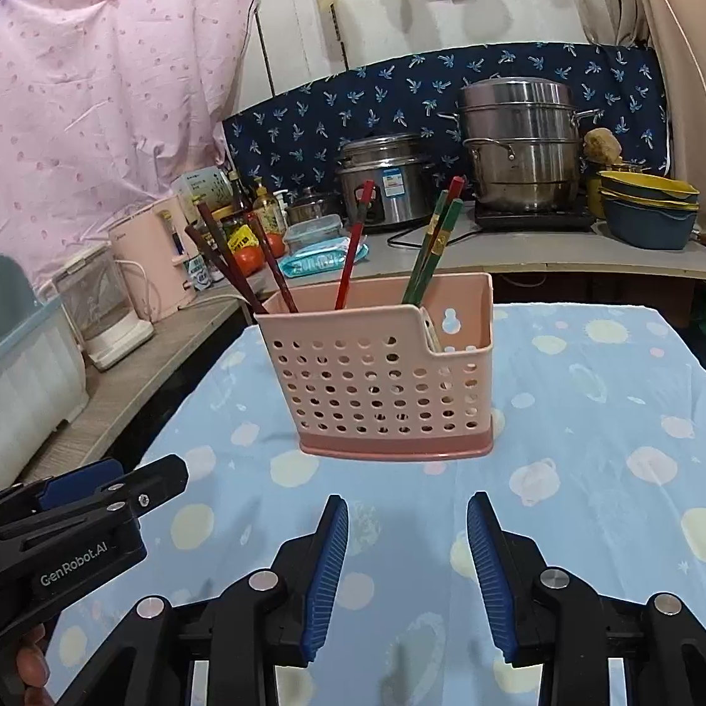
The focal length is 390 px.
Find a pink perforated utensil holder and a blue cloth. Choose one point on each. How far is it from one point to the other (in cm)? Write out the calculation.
Pink perforated utensil holder: at (364, 383), depth ≈ 30.4 cm
Blue cloth: at (622, 463), depth ≈ 29.8 cm
Offset in the image plane ≈ 23.0 cm
Depth offset = 30.4 - 29.8 = 0.6 cm
Straight-line distance = √(offset in the image plane² + depth offset²) = √(23.0² + 0.6²) = 23.0 cm
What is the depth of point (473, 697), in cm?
18.5
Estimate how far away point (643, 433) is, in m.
0.320
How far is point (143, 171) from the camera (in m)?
0.745
